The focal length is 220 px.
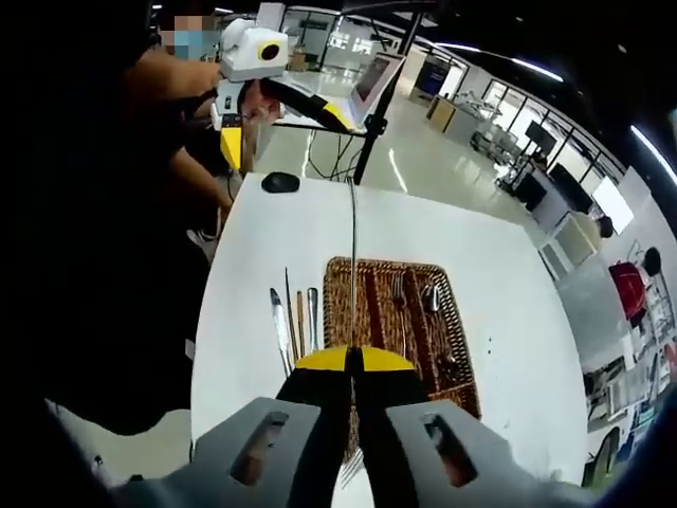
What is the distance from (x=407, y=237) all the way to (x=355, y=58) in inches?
275.95

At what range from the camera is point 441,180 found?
9.349 ft

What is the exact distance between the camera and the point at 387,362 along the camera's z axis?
0.089 m

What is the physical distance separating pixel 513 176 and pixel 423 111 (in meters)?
3.278

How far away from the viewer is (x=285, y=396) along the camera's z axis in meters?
0.062

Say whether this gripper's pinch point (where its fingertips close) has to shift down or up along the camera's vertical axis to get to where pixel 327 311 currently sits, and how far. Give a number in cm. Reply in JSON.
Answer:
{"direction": "down", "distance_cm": 4.8}

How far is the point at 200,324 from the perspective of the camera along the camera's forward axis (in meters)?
0.297

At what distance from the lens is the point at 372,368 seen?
83 millimetres

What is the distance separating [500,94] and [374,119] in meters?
6.407

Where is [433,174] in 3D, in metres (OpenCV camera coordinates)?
(1.153, -1.035, 2.893)

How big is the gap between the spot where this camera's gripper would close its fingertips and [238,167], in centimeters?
17.5

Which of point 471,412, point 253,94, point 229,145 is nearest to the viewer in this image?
point 229,145

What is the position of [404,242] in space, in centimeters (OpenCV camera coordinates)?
(13.2, -1.1, 54.4)

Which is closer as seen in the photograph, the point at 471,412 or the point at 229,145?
the point at 229,145

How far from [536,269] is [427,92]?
22.618 feet

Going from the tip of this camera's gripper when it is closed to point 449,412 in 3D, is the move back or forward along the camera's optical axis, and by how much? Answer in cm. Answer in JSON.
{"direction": "back", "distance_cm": 7.9}

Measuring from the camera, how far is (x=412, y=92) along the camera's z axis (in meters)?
5.531

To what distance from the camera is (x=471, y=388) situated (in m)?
0.300

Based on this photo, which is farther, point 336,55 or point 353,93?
point 336,55

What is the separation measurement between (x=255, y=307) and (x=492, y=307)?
1.833ft

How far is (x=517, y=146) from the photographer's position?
4171 mm

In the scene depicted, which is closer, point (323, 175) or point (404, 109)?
point (323, 175)

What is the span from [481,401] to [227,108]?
0.631 metres

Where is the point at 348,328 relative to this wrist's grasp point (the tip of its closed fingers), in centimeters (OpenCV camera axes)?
(-1.6, 8.4, 24.0)

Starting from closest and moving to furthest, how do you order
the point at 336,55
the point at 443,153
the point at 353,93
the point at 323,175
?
the point at 353,93, the point at 323,175, the point at 443,153, the point at 336,55

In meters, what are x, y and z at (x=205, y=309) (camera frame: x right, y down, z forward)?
(-0.251, 0.107, 0.315)

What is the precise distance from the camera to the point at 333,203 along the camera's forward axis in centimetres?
56.5
